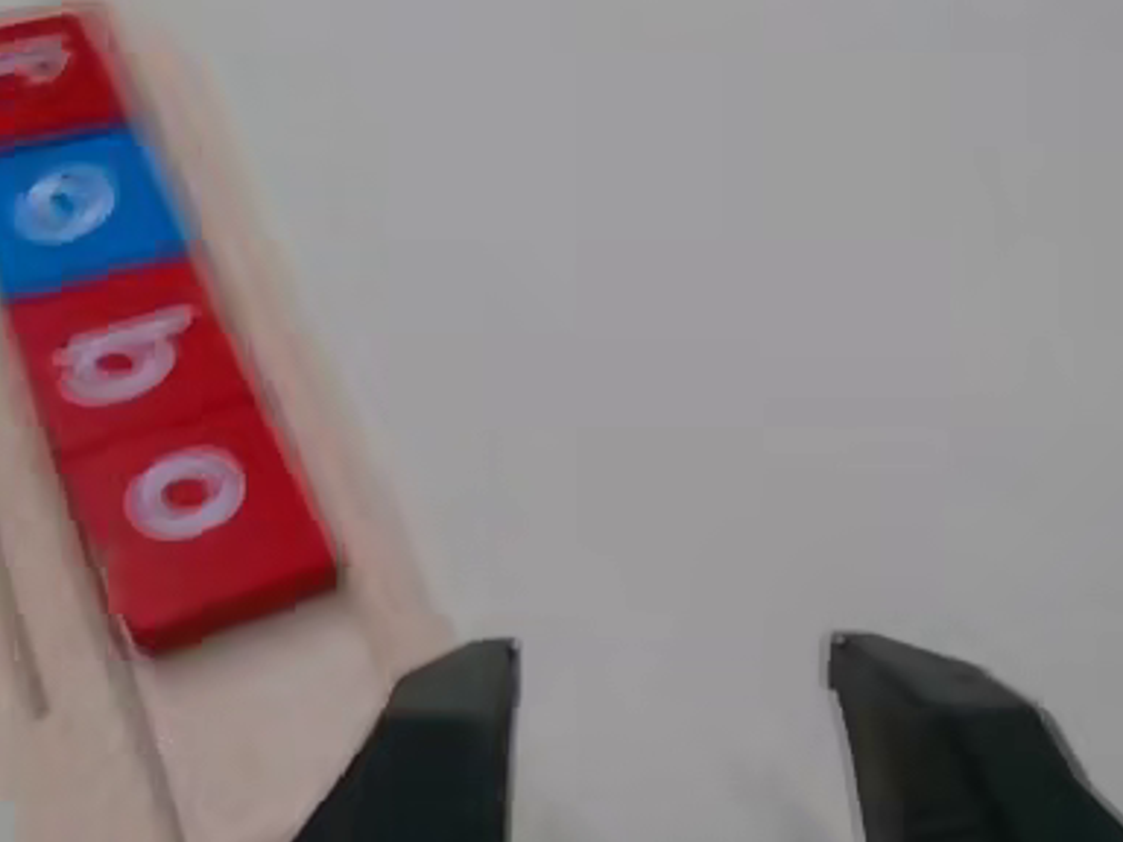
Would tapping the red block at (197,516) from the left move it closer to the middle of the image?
yes
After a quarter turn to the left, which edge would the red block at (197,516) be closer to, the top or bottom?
bottom
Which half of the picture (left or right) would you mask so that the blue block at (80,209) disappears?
left
